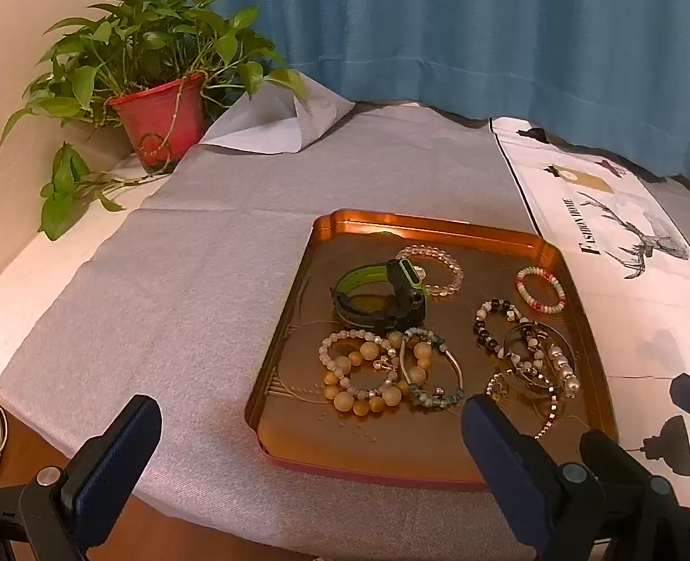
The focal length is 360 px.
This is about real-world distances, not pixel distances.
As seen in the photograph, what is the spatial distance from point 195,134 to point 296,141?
161mm

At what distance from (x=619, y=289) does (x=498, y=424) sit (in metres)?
0.33

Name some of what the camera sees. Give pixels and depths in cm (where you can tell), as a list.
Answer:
- copper tray (430, 224): 36.0 cm
- wooden bead bracelet (359, 375)
- red-and-white bead bracelet (540, 289)
- grey cloth (195, 274): 32.6 cm
- red pot (158, 119): 43.5 cm
- green-and-black watch (380, 296): 30.0 cm

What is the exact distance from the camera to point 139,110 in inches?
16.39

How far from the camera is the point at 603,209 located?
1.397 feet

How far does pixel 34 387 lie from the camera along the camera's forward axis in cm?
22.3

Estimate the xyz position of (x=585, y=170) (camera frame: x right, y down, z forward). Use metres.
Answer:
(0.435, -0.197, 0.521)

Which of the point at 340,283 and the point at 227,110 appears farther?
the point at 227,110

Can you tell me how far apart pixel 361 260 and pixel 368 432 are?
16.6cm

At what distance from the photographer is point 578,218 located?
0.40 metres

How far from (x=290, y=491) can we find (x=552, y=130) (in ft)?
2.33

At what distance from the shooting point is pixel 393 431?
0.21m

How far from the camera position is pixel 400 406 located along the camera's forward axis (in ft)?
0.75

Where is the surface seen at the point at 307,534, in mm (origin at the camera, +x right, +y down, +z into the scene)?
(-18, 143, 167)

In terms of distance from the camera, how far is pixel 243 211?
0.40m

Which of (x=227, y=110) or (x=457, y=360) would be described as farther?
(x=227, y=110)

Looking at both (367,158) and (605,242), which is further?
(367,158)

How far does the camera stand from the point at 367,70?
576 millimetres
